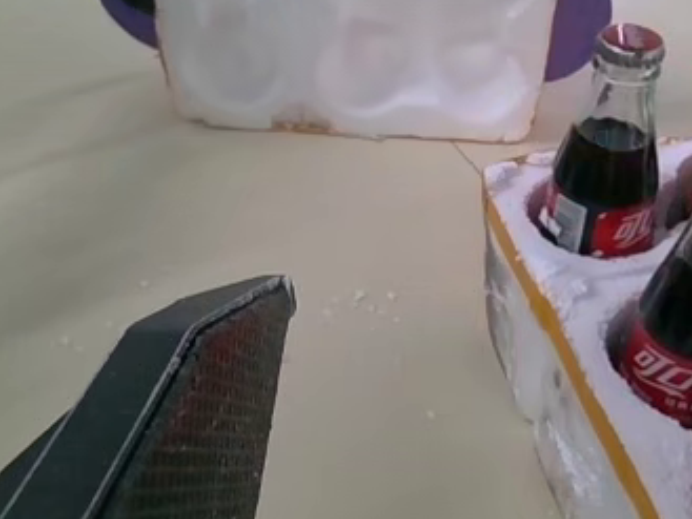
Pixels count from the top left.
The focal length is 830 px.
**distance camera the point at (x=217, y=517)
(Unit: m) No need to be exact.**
0.08

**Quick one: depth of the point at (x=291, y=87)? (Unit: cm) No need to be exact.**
57

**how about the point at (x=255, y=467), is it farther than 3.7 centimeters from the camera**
Yes.

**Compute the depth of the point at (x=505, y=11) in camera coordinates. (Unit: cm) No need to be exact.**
52

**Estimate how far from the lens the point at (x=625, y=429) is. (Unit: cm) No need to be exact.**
28

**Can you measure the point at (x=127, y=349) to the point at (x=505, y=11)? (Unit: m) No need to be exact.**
0.49

